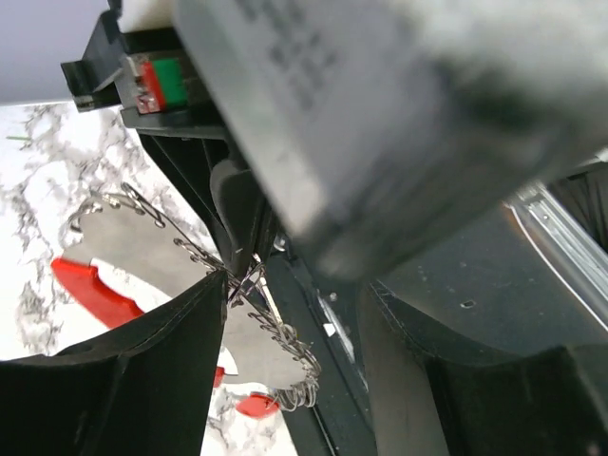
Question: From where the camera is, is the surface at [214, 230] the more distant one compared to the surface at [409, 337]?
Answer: Yes

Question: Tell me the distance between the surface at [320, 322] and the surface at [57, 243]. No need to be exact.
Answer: 0.32 metres

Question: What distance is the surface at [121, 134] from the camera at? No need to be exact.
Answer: 0.55 metres

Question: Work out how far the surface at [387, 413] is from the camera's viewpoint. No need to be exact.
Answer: 0.09 metres

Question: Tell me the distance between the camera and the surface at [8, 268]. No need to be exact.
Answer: 0.40 metres

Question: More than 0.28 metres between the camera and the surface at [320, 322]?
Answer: Yes

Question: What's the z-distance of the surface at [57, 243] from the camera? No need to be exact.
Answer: 0.43 metres

